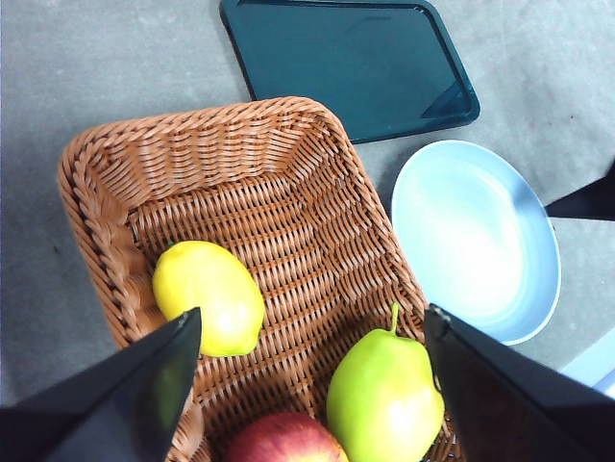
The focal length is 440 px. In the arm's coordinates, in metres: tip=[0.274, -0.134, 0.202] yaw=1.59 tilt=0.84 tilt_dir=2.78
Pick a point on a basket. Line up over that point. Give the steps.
Basket: at (87, 192)
Where the gripper would land: (207, 376)
Gap right in the picture ≈ -0.085 m
Gap up in the picture ≈ 0.091 m
Picture right, in the arm's axes = (cos(yaw), sin(yaw)) = (cos(1.59), sin(1.59)) = (-0.019, 1.000)
Picture up, in the arm's axes = (-sin(yaw), cos(yaw)) = (-1.000, -0.019)
Move = gap right × picture right + gap up × picture up = -0.085 × (-0.019, 1.000) + 0.091 × (-1.000, -0.019) = (-0.089, -0.087) m
Target = tip + move = (0.274, -0.134) + (-0.089, -0.087) = (0.185, -0.221) m
Distance to move = √((-0.089)² + (-0.087)²) = 0.124 m
Lined up to begin with (within 0.02 m)? 0.124 ≥ 0.02, so no
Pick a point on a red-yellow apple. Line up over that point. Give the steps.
Red-yellow apple: at (283, 444)
Where the gripper would land: (207, 376)
Gap right in the picture ≈ 0.033 m
Gap up in the picture ≈ -0.040 m
Picture right, in the arm's axes = (cos(yaw), sin(yaw)) = (cos(1.59), sin(1.59)) = (-0.019, 1.000)
Picture up, in the arm's axes = (-sin(yaw), cos(yaw)) = (-1.000, -0.019)
Move = gap right × picture right + gap up × picture up = 0.033 × (-0.019, 1.000) + (-0.040) × (-1.000, -0.019) = (0.039, 0.034) m
Target = tip + move = (0.274, -0.134) + (0.039, 0.034) = (0.313, -0.100) m
Distance to move = √(0.039² + 0.034²) = 0.052 m
Lined up to begin with (within 0.02 m)? 0.052 ≥ 0.02, so no
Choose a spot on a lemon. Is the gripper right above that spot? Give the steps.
Lemon: at (209, 297)
Where the gripper would land: (207, 376)
Gap right in the picture ≈ -0.012 m
Gap up in the picture ≈ 0.037 m
Picture right, in the arm's axes = (cos(yaw), sin(yaw)) = (cos(1.59), sin(1.59)) = (-0.019, 1.000)
Picture up, in the arm's axes = (-sin(yaw), cos(yaw)) = (-1.000, -0.019)
Move = gap right × picture right + gap up × picture up = -0.012 × (-0.019, 1.000) + 0.037 × (-1.000, -0.019) = (-0.037, -0.013) m
Target = tip + move = (0.274, -0.134) + (-0.037, -0.013) = (0.237, -0.147) m
Distance to move = √((-0.037)² + (-0.013)²) = 0.039 m
Lined up (within 0.02 m)? 0.039 ≥ 0.02, so no
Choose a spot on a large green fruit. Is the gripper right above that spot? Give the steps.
Large green fruit: at (384, 398)
Where the gripper would land: (207, 376)
Gap right in the picture ≈ 0.097 m
Gap up in the picture ≈ -0.017 m
Picture right, in the arm's axes = (cos(yaw), sin(yaw)) = (cos(1.59), sin(1.59)) = (-0.019, 1.000)
Picture up, in the arm's axes = (-sin(yaw), cos(yaw)) = (-1.000, -0.019)
Move = gap right × picture right + gap up × picture up = 0.097 × (-0.019, 1.000) + (-0.017) × (-1.000, -0.019) = (0.015, 0.097) m
Target = tip + move = (0.274, -0.134) + (0.015, 0.097) = (0.289, -0.037) m
Distance to move = √(0.015² + 0.097²) = 0.098 m
Lined up (within 0.02 m)? 0.098 ≥ 0.02, so no
